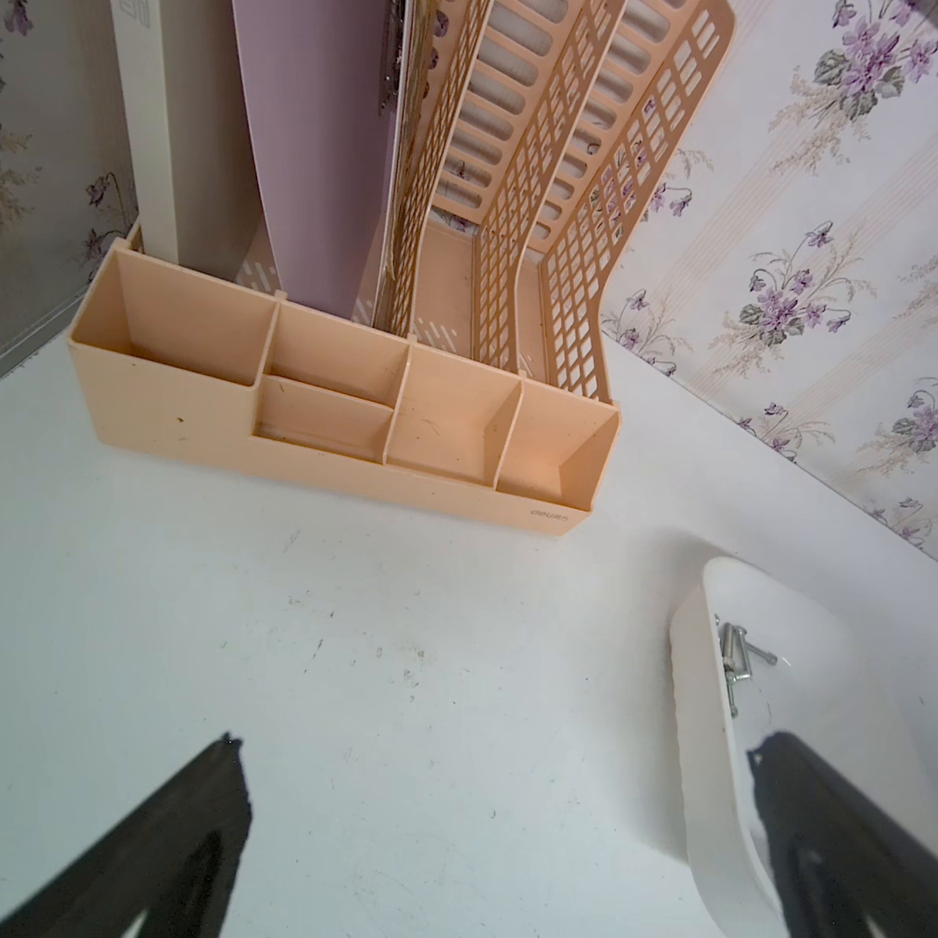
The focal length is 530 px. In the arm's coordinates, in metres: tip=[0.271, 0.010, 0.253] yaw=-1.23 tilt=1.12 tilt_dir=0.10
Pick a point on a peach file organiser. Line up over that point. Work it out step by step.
Peach file organiser: pixel (334, 479)
Going straight down, the gripper lands at: (305, 812)
Gap right in the picture ≈ -0.020 m, ignoring height (the point only appears right of the landing spot because of the viewpoint)
Gap up in the picture ≈ 0.181 m
Picture right, in the arm's axes = (cos(yaw), sin(yaw)) = (cos(-1.23), sin(-1.23)) = (0.334, -0.942)
Picture up, in the arm's axes = (-sin(yaw), cos(yaw)) = (0.942, 0.334)
Move = gap right × picture right + gap up × picture up = -0.020 × (0.334, -0.942) + 0.181 × (0.942, 0.334) = (0.164, 0.079) m
New position = tip + move = (0.271, 0.010) + (0.164, 0.079) = (0.435, 0.089) m
Distance to move = √(0.164² + 0.079²) = 0.182 m
Already lined up (within 0.02 m)? 0.182 ≥ 0.02, so no
